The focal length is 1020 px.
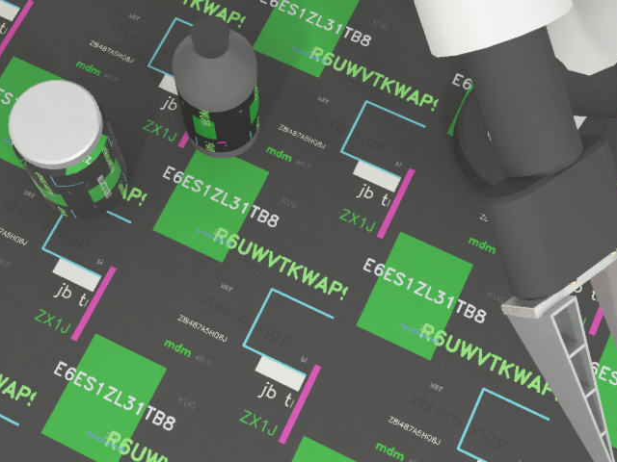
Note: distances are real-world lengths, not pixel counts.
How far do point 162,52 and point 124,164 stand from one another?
12.4cm

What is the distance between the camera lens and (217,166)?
923 millimetres

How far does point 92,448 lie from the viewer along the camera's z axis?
84.5 centimetres

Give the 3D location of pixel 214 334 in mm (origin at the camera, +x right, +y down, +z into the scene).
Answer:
(-81, 89, 876)

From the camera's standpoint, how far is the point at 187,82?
807 millimetres

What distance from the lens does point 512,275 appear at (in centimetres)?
52.4

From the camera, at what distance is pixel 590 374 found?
21.37 inches

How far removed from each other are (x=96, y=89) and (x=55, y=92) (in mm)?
148

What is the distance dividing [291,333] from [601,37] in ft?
1.172

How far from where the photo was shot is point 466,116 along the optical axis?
0.905 meters

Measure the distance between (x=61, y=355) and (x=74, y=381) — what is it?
2.6 centimetres

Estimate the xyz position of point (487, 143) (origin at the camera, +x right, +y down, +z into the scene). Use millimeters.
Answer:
(155, -76, 898)

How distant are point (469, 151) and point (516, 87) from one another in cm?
39.7

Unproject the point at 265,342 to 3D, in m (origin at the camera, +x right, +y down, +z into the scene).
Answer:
(-0.037, 0.095, 0.875)

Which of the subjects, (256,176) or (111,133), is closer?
(111,133)

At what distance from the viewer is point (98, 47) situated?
95.6 centimetres

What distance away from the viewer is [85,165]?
2.621 ft

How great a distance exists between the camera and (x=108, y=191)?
2.851 feet

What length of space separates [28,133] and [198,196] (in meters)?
0.180
